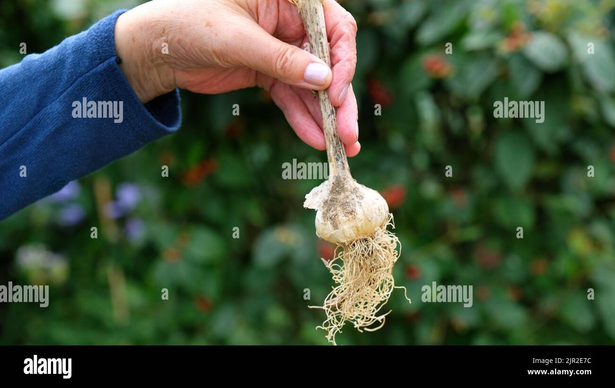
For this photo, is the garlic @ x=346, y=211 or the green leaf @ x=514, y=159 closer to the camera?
Going with the garlic.
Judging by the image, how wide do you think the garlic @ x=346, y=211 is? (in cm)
4.5 cm wide.
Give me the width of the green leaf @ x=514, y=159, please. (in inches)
I'd say 1.4 in.
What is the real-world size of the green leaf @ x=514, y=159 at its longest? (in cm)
My estimate is 5.3 cm.
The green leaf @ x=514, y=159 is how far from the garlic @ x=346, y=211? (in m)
About 0.270 m.
